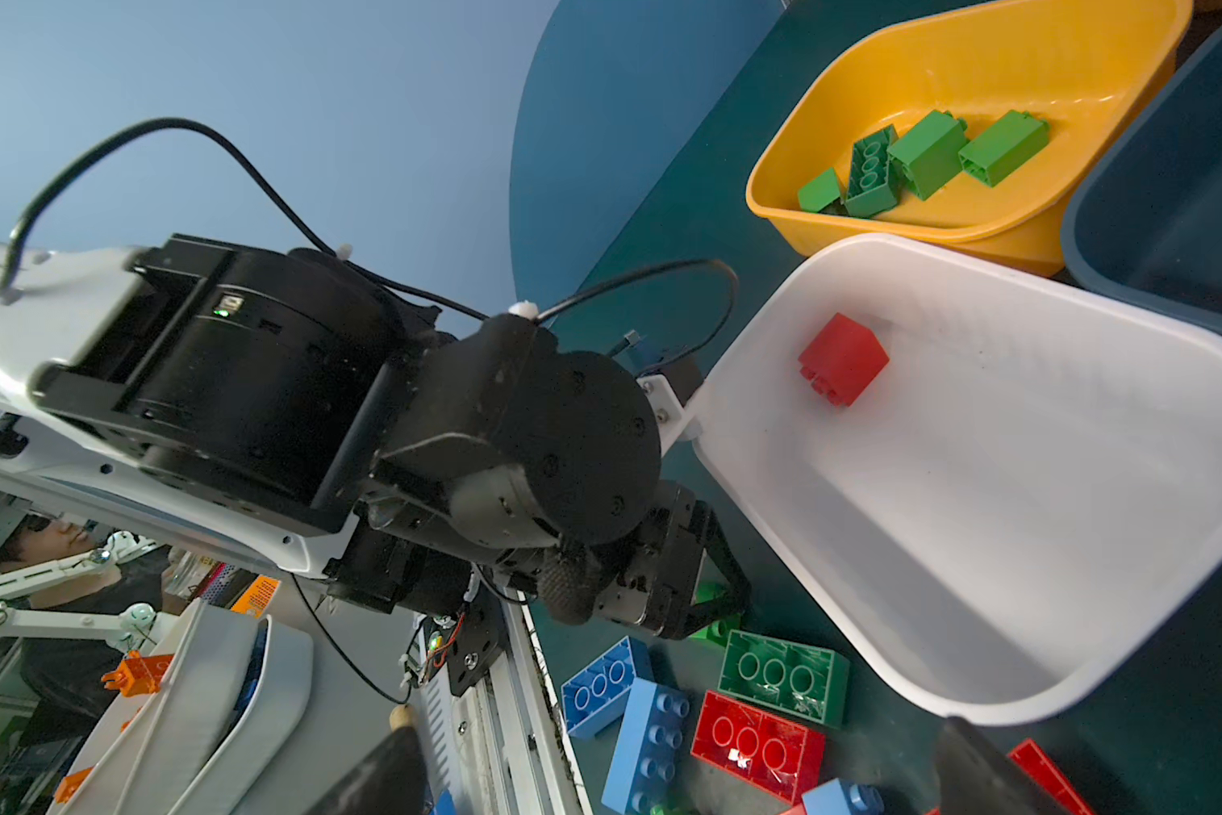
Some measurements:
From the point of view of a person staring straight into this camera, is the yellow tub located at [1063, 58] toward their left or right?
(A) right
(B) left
(B)

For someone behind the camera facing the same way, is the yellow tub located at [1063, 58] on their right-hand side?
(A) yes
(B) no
(A)

